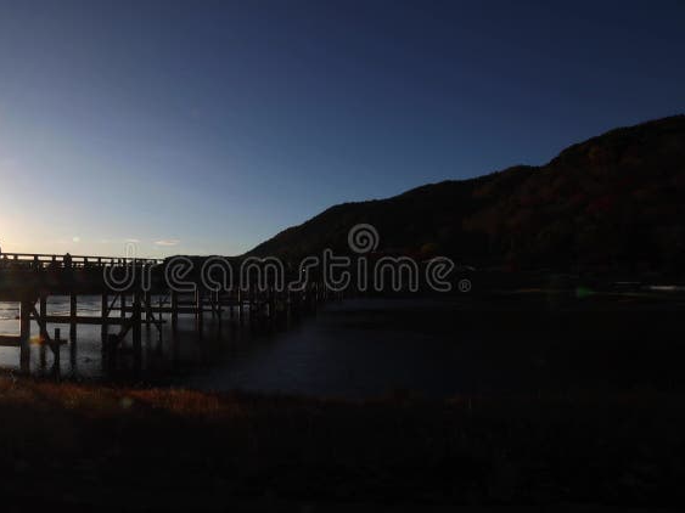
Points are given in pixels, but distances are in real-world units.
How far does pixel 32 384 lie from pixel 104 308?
2310cm

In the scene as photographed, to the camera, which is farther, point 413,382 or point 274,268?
point 274,268

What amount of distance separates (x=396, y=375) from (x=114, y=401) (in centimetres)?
1541

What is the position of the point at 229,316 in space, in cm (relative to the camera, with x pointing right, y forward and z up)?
(-1172, 5823, -623)

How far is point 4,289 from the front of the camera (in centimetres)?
2341

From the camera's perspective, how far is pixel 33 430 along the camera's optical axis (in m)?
8.08

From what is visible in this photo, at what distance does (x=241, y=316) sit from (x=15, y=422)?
41.2m

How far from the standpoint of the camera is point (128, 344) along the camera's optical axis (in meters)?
33.9

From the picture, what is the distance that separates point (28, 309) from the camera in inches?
933

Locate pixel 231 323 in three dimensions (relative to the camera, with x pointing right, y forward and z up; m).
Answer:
(-9.43, 47.90, -5.74)

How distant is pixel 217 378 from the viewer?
910 inches

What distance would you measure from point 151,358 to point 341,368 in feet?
33.3

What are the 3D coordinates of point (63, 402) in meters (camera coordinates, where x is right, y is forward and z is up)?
(-5.28, 10.40, -2.79)

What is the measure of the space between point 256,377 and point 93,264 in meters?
15.4

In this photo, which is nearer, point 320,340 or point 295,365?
point 295,365

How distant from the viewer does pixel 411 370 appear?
26159 mm

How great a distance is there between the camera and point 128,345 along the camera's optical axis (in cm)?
3319

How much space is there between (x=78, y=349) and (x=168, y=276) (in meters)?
10.5

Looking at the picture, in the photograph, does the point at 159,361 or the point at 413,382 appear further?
the point at 159,361

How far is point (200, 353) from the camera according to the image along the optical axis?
31019mm

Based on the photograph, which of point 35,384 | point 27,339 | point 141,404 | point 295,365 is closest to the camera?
point 141,404

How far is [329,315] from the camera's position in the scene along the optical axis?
63.1 metres

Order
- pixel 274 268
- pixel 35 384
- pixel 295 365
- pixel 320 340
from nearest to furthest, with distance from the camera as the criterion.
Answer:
pixel 35 384
pixel 295 365
pixel 320 340
pixel 274 268
